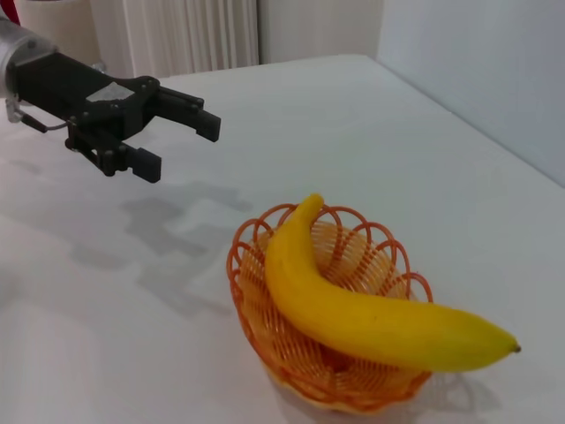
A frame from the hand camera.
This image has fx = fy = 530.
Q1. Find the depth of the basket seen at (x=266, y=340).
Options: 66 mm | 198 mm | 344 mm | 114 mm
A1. 344 mm

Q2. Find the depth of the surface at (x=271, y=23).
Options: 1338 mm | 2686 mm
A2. 1338 mm

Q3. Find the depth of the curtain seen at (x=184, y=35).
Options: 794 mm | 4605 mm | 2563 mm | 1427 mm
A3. 1427 mm

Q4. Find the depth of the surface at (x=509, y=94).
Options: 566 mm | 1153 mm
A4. 566 mm

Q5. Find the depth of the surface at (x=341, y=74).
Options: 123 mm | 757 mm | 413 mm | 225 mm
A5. 757 mm

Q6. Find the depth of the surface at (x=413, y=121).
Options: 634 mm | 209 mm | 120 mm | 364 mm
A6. 634 mm

